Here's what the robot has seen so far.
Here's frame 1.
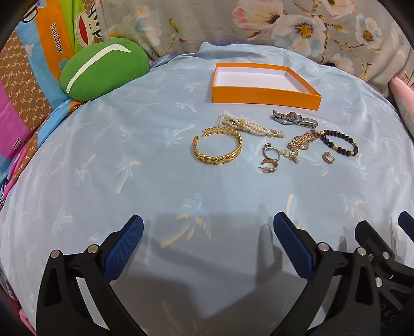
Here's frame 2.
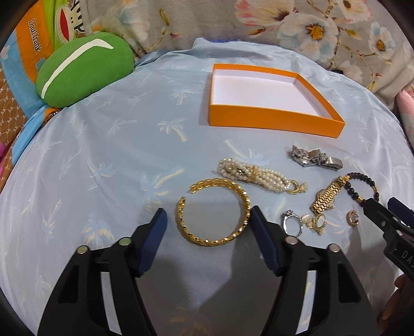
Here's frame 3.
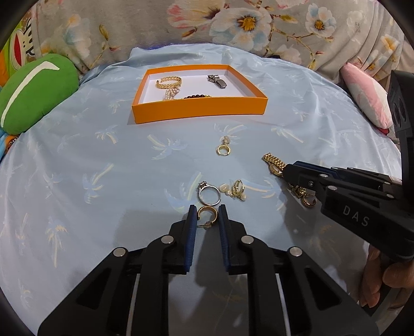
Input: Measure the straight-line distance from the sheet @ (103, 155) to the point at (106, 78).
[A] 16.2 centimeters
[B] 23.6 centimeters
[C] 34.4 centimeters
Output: C
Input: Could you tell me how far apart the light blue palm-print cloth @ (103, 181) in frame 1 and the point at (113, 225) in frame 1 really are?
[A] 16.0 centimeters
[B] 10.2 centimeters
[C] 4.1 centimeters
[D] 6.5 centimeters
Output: D
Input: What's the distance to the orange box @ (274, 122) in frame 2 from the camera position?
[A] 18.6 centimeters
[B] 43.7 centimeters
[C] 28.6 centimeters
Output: A
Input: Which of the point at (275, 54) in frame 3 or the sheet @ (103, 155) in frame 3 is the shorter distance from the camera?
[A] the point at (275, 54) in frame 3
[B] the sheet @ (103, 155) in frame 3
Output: B
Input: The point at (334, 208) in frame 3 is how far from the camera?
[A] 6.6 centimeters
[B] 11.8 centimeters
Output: A
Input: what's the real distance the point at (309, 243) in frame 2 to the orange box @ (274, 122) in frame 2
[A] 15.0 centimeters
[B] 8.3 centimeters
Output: A
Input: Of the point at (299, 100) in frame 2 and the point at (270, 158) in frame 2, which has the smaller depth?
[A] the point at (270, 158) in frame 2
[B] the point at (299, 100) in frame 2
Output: A
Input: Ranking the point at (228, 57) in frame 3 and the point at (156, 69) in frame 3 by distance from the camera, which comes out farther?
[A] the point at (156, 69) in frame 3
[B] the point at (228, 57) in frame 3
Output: B
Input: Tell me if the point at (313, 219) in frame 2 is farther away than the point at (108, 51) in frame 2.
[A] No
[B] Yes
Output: A
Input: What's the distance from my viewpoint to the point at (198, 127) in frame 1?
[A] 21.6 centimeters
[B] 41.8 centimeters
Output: A
